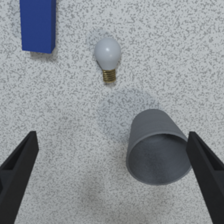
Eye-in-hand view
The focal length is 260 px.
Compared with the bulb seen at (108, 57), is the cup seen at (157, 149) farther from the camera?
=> yes
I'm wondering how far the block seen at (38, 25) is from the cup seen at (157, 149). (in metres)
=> 0.232 m
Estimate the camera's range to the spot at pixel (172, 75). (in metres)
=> 0.343 m
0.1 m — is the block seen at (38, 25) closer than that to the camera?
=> no
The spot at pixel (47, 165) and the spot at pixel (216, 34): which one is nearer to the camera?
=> the spot at pixel (216, 34)
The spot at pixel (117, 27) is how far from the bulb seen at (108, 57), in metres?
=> 0.043 m
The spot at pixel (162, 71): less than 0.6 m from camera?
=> yes
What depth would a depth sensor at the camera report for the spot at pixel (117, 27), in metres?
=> 0.311 m
